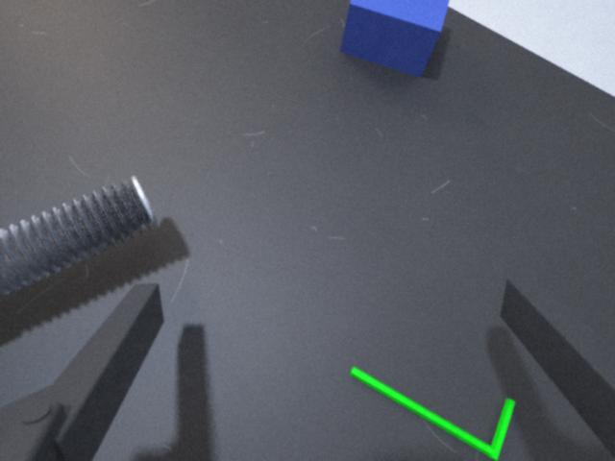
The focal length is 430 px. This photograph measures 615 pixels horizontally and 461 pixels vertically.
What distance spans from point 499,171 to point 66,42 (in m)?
0.210

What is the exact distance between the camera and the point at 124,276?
0.522 ft

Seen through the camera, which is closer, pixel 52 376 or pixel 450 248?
pixel 52 376

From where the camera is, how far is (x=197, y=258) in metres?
0.164

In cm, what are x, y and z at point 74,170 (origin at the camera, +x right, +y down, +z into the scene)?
(-9.5, -2.5, 17.5)

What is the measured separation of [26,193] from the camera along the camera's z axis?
0.169 meters

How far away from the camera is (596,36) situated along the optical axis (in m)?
1.240

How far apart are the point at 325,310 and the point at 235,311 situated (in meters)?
0.033

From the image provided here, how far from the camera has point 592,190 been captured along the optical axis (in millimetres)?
194

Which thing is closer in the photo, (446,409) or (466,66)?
(446,409)

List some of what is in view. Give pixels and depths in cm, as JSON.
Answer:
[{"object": "block", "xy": [394, 32], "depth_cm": 19.5}, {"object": "hex key", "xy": [442, 422], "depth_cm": 14.5}]

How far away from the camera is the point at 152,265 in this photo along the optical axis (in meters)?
0.162

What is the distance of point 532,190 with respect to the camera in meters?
0.191

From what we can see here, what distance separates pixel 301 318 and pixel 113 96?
0.130 metres

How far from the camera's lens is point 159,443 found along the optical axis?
5.43 inches

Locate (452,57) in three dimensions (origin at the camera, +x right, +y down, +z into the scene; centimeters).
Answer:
(7.5, -8.9, 22.0)

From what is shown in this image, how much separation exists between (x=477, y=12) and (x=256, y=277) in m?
1.357
